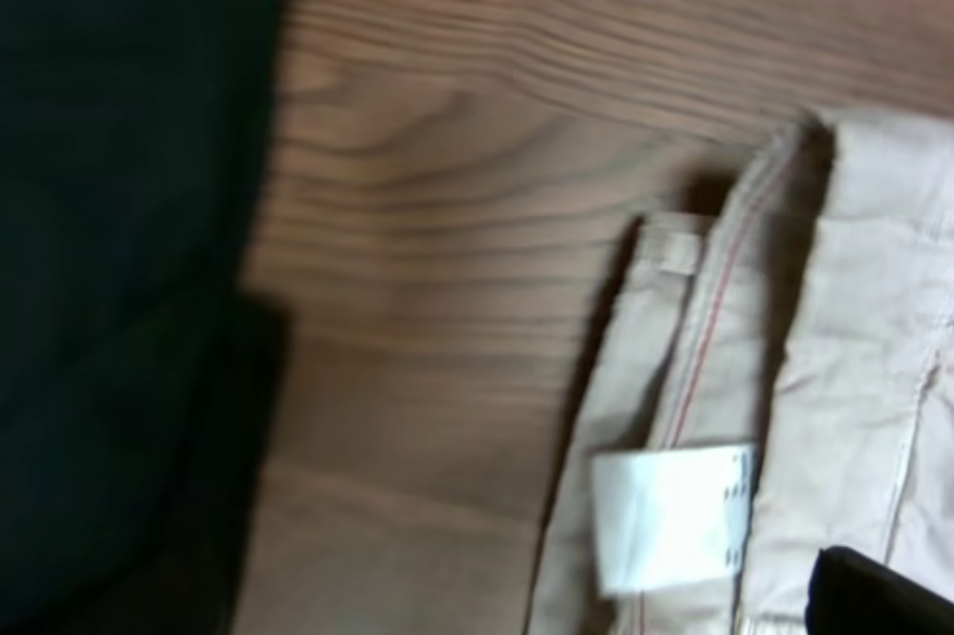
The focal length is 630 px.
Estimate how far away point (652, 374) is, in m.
0.188
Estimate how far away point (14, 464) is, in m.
0.170
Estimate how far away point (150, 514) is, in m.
0.179
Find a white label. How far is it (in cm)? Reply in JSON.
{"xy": [670, 518], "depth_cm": 17.4}
